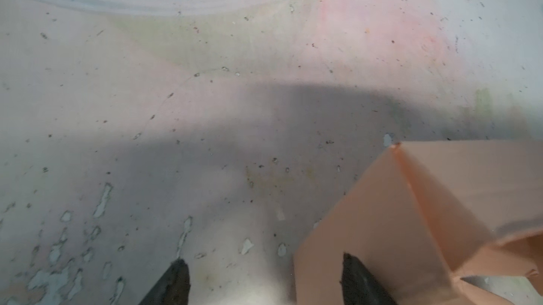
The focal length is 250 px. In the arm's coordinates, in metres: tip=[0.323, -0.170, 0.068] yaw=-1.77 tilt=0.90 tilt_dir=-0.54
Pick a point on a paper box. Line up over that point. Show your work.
Paper box: at (450, 211)
Where the gripper would land: (226, 247)
Gap right in the picture ≈ 0.039 m
Gap up in the picture ≈ 0.016 m
Picture right, in the arm's axes = (cos(yaw), sin(yaw)) = (cos(-1.77), sin(-1.77)) = (-0.198, -0.980)
Picture up, in the arm's axes = (-sin(yaw), cos(yaw)) = (0.980, -0.198)
Move = gap right · picture right + gap up · picture up = 0.039 · (-0.198, -0.980) + 0.016 · (0.980, -0.198) = (0.008, -0.041) m
Target = tip + move = (0.323, -0.170) + (0.008, -0.041) = (0.331, -0.211) m
Distance to move = √(0.008² + (-0.041)²) = 0.042 m
Lined up already (within 0.02 m)? 0.042 ≥ 0.02, so no
